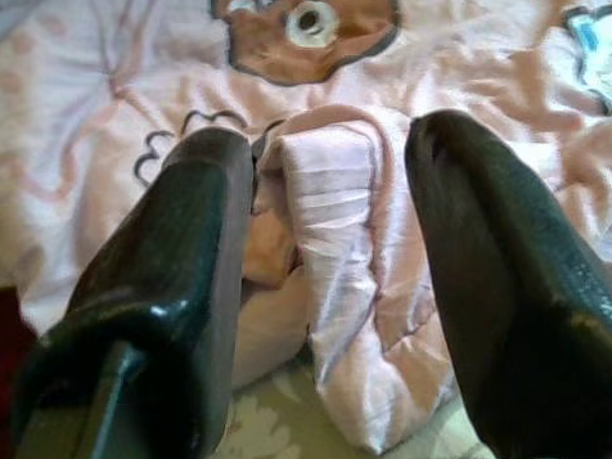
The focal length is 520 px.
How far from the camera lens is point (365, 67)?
1.559 feet

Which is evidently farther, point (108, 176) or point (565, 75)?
point (565, 75)

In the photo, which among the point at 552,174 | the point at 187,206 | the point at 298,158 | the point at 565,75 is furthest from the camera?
the point at 565,75

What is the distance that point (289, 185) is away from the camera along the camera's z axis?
274 mm

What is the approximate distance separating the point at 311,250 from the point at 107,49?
27.8 centimetres

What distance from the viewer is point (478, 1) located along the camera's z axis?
0.529m

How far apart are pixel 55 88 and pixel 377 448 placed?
336 mm

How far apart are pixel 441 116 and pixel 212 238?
45 mm

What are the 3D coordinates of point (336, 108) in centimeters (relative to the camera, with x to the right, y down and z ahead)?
(1.9, -7.7, 32.6)

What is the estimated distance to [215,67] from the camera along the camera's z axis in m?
0.468

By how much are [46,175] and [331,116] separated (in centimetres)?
20.2

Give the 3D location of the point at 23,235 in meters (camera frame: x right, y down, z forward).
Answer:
(-0.188, 0.004, 0.348)

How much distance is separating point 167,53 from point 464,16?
0.300 meters

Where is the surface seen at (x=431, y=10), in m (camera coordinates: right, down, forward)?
(0.130, -0.228, 0.522)

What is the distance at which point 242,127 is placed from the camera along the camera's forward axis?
0.431 metres

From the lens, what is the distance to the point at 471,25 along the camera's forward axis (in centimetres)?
50.6

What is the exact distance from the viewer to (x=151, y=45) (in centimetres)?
45.1

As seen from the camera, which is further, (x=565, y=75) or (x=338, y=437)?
(x=565, y=75)

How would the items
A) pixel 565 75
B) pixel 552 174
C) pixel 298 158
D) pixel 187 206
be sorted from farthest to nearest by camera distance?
pixel 565 75 → pixel 552 174 → pixel 298 158 → pixel 187 206

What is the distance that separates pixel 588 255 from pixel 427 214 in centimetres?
3.2

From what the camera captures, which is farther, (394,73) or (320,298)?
(394,73)

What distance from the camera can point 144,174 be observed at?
1.260 ft

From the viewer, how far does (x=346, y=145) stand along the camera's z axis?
291 millimetres
